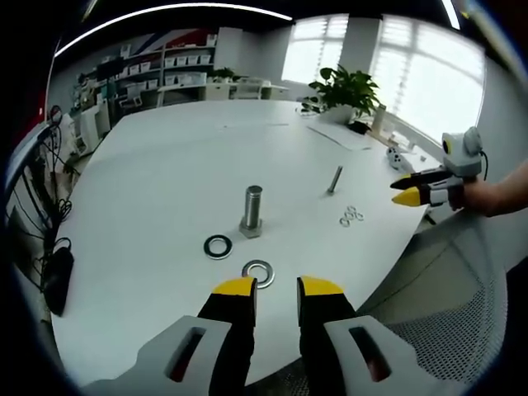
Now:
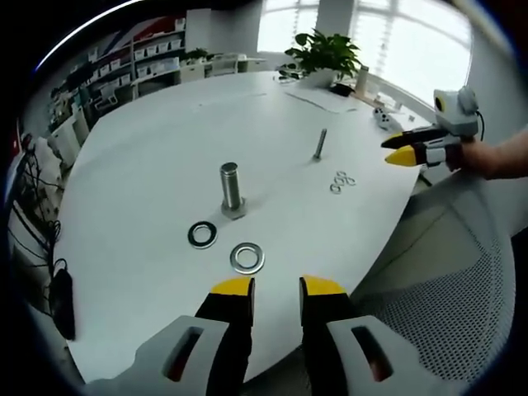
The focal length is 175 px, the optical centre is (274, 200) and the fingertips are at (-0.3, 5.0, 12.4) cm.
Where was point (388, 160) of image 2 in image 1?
[395, 200]
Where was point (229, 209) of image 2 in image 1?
[247, 227]
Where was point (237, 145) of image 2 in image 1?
[257, 170]
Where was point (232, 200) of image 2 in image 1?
[251, 220]
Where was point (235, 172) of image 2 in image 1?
[259, 194]
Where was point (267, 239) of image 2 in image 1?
[279, 259]
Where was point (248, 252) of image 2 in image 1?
[259, 269]
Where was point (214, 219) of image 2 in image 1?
[230, 235]
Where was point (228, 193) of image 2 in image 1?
[249, 213]
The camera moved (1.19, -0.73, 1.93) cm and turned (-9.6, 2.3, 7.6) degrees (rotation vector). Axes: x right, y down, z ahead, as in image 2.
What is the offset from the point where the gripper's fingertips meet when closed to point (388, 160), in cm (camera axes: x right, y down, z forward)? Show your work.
Match in image 1: (395, 200)
Lens distortion: too large to triangulate
Depth ≈ 21.6 cm
Right of the camera ≈ 17.2 cm
Down from the camera ≈ -6.1 cm
From the fingertips = (right, down, depth) - fingertips = (17.2, -6.1, 21.6) - (-0.3, 5.0, 12.4) = (17.5, -11.1, 9.2) cm
Would closing now pinch that exact spot? no
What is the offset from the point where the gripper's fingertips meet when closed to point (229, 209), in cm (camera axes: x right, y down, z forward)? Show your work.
Match in image 1: (247, 227)
Lens distortion: small
Without the rotation = (247, 227) rotated by (9.6, -2.3, -7.6) degrees = (242, 201)
Disparity in x = 242 - 229 = 13 px
Pixels from centre = 242 - 274 = -32 px
Depth = (focal length × move right - pixels from centre × move ahead) / disparity = (175 × 1.19 - (-32) × 1.93) / 13 = (208.25 - (-61.76)) / 13 = 270.01 / 13 = 20.8 cm
Right of the camera = (x - centre x) × depth / focal length = (229 - 274) × 20.8 / 175 = -5.3 cm
Down from the camera = (y - centre y) × depth / focal length = (209 - 200) × 20.8 / 175 = 1.1 cm
From the fingertips = (right, down, depth) - fingertips = (-5.3, 1.1, 20.8) - (-0.3, 5.0, 12.4) = (-5.0, -3.9, 8.4) cm
Would closing now pinch that exact spot? no
